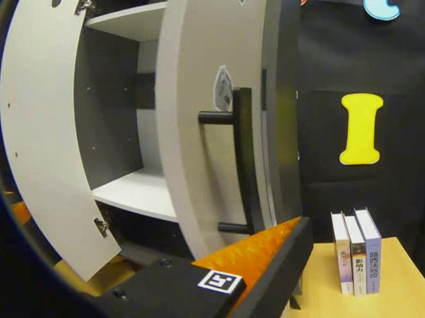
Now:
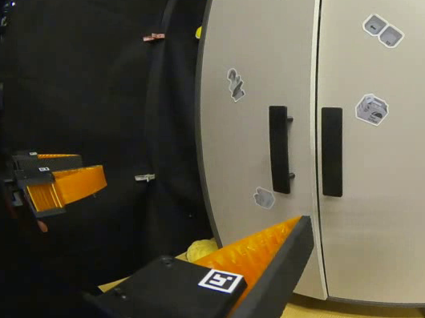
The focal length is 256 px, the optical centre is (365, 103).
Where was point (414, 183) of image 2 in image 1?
hidden
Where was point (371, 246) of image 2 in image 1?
hidden
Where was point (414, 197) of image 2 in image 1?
hidden
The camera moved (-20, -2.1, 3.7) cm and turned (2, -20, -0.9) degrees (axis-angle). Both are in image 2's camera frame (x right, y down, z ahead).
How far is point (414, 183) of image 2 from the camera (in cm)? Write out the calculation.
Match in image 1: hidden, so can't triangulate
Estimated depth ≈ 36.6 cm
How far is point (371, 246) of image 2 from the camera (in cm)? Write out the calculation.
Match in image 1: hidden, so can't triangulate
Estimated depth ≈ 37.9 cm
